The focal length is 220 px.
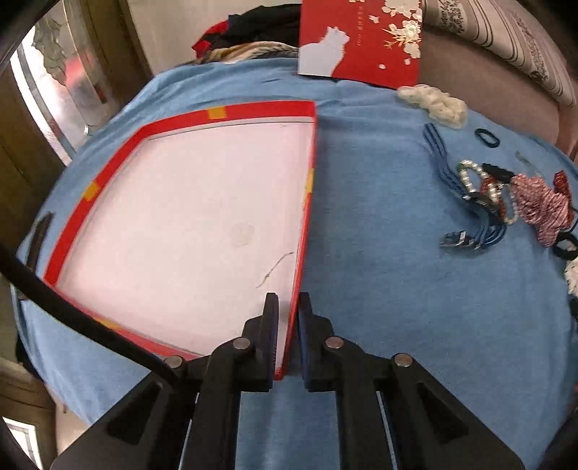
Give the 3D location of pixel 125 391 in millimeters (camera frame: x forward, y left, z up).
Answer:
(103, 120, -111)

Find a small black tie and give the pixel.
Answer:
(487, 137)

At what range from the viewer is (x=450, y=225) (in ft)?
0.508

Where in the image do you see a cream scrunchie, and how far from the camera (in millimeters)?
(433, 103), 233 millimeters

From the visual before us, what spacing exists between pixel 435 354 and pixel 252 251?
144 millimetres

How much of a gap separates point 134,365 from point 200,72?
1.969 feet

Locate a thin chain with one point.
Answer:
(272, 268)

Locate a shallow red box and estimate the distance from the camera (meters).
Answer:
[188,119], 0.248 meters

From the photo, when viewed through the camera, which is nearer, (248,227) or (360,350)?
(360,350)

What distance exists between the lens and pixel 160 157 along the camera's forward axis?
0.754ft

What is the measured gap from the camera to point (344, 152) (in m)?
0.209

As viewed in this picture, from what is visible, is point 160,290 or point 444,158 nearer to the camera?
point 160,290

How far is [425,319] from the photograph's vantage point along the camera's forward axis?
0.120 metres

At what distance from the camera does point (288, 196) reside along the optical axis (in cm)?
17.5

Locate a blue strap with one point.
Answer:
[448,173]

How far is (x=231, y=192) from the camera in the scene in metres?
0.183

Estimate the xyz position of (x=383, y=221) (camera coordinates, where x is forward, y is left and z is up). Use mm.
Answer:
(163, -76, 16)

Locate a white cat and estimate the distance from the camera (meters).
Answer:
[326,54], 0.305 meters

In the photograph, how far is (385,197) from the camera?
175 mm

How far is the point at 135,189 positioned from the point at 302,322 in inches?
9.08

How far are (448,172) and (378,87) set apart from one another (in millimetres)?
264

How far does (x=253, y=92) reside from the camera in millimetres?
319

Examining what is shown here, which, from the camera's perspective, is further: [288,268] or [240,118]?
[240,118]
